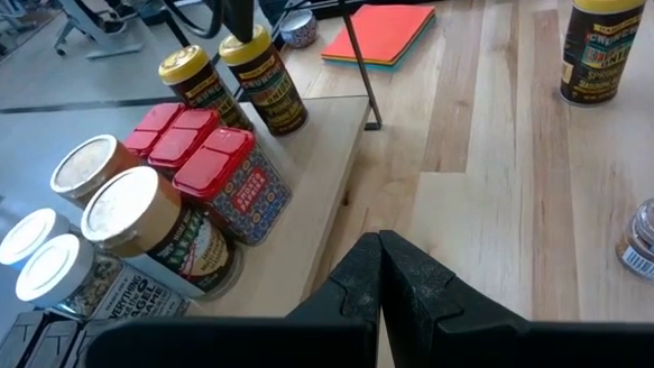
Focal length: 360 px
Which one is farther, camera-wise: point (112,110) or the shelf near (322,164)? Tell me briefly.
Of point (112,110) and the shelf near (322,164), the one with the larger depth is point (112,110).
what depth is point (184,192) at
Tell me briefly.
Point (184,192) has a depth from the camera of 10.9 inches.
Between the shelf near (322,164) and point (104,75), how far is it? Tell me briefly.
The distance separating point (104,75) and the shelf near (322,164) is roughly 136.3 inches.
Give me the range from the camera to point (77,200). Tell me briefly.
Point (77,200) has a depth from the camera of 10.9 inches.
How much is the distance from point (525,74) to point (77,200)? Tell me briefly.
Point (77,200) lies at a distance from point (525,74) of about 17.5 inches.
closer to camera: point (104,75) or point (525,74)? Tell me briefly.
Weighing point (104,75) against point (525,74) for camera distance, the nearer is point (525,74).
